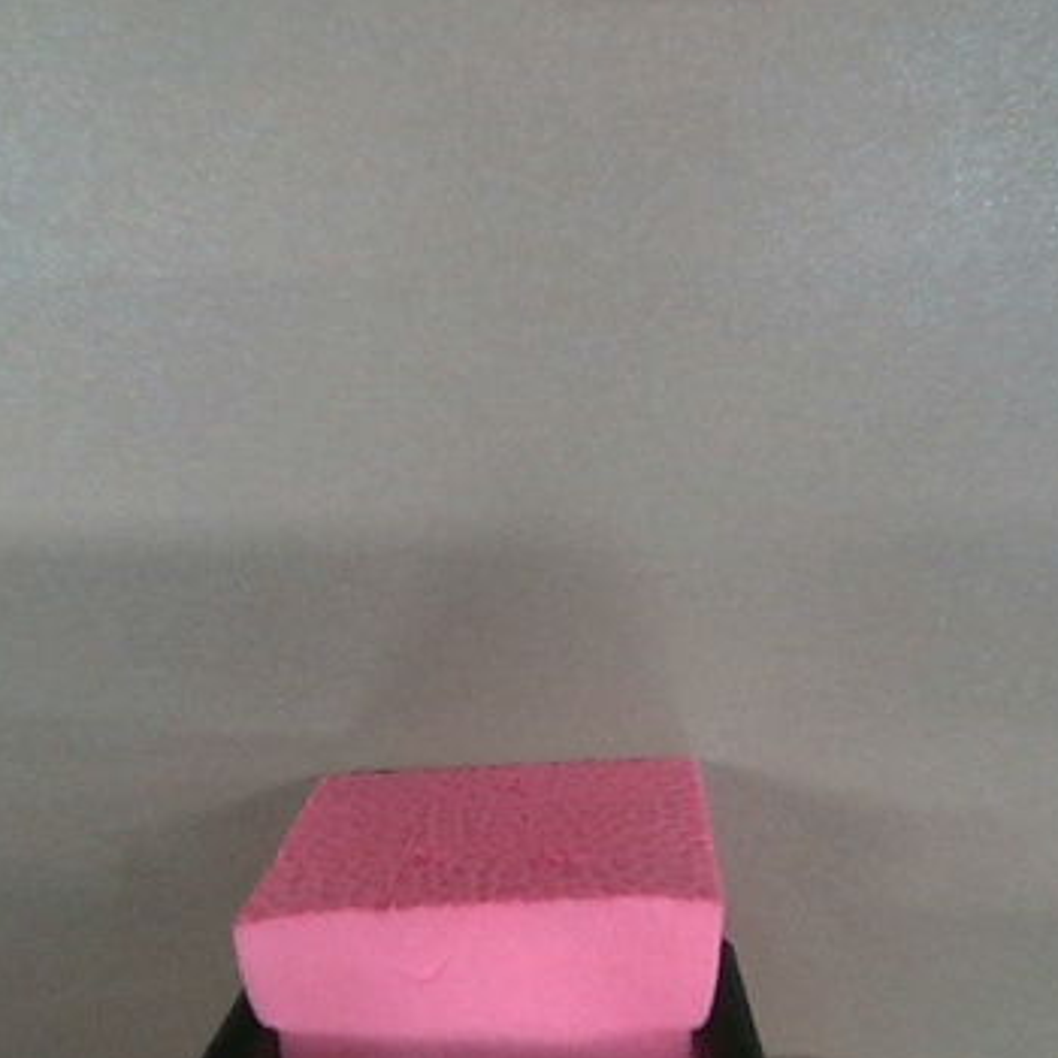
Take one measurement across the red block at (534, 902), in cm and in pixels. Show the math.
True size ≈ 5.5 cm
Edge pixels: (249, 902), (723, 902)
Apparent size = 723 - 249 = 474 px
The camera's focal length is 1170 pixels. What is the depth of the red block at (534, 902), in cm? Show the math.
Depth = focal length × true size / apparent size = 1170 × 5.5 / 474 = 13.6 cm
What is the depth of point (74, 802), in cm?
19.4
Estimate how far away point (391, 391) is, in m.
0.181
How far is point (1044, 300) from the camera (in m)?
0.173
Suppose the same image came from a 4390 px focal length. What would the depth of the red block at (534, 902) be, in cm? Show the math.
Depth = focal length × true size / apparent size = 4390 × 5.5 / 474 = 50.9 cm
